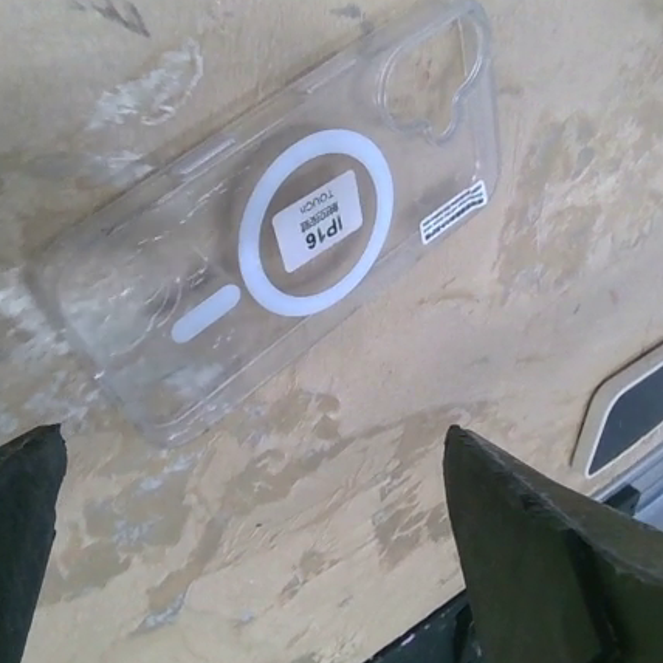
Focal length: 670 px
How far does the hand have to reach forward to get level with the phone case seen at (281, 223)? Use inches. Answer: In the pointing direction, the distance still to close between the jaws and the phone case seen at (281, 223) is 2.7 inches.
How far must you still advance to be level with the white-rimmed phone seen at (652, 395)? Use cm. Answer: Along the tool axis, the white-rimmed phone seen at (652, 395) sits beyond the tool tip by 17.6 centimeters.
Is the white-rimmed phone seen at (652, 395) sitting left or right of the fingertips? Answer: Relative to the end effector, the white-rimmed phone seen at (652, 395) falls on the right.
